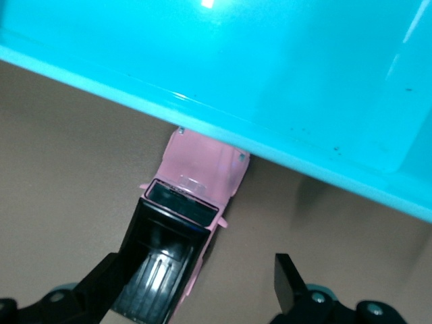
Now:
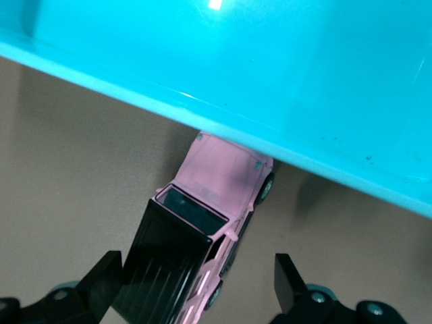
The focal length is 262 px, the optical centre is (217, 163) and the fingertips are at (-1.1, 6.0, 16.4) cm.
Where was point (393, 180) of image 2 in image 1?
[359, 170]
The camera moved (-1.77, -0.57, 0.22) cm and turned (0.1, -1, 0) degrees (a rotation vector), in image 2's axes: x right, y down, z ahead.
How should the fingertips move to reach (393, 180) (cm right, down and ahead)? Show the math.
Same point in image 1: (359, 170)
Lens distortion: small
Corrected for the turn = (359, 170) rotated by (-0.1, 1, 0) degrees = (365, 171)
Disparity in x = 365 − 393 = -28 px
Pixels from centre = 365 − 217 = 148 px
Depth = (focal length × move right − pixels from centre × move ahead) ÷ disparity = (262 × (-1.77) − 148 × 0.22) ÷ (-28) = (-463.74 − 32.56) ÷ (-28) = -496.3 ÷ (-28) = 17.7 cm
Right of the camera = (x − centre x) × depth ÷ focal length = (393 − 217) × 17.7 ÷ 262 = 11.9 cm
Down from the camera = (y − centre y) × depth ÷ focal length = (180 − 163) × 17.7 ÷ 262 = 1.1 cm
From the fingertips = (right, down, depth) − fingertips = (11.9, 1.1, 17.7) − (-1.1, 6.0, 16.4) = (13.0, -4.9, 1.3) cm
Would closing now pinch that exact spot? no
